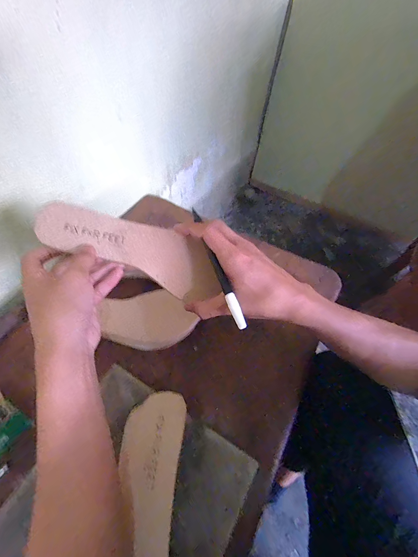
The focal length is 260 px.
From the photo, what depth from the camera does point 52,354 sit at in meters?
0.217

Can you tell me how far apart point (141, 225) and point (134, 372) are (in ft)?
0.663

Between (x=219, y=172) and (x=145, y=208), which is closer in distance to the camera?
(x=145, y=208)

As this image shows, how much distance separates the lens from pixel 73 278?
0.244 m

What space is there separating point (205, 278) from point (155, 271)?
2.34 inches

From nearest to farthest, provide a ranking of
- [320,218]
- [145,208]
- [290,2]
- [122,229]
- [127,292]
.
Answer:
[122,229] → [127,292] → [145,208] → [290,2] → [320,218]

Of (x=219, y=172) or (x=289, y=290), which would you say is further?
(x=219, y=172)

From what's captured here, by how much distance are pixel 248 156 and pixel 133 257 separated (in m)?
0.971

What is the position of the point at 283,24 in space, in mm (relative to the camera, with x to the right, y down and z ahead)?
(225, -770, 787)

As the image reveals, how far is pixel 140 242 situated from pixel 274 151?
996 millimetres

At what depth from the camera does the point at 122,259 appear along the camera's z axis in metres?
0.301

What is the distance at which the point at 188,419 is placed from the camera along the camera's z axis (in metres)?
0.322

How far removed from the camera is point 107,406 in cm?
32.8

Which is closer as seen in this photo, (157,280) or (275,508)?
(157,280)

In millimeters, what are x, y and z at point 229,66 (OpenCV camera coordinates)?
(55, -569, 696)

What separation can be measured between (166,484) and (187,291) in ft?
0.663

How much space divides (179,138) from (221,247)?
1.686 ft

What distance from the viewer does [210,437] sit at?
31.4 cm

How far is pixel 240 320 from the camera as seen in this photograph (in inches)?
10.35

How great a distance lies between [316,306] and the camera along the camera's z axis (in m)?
0.277

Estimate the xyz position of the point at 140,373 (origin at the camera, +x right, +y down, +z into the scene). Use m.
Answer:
(-0.095, 0.132, 0.359)

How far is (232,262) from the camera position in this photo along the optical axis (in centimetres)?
26.9

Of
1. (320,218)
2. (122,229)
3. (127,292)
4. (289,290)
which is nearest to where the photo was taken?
(289,290)
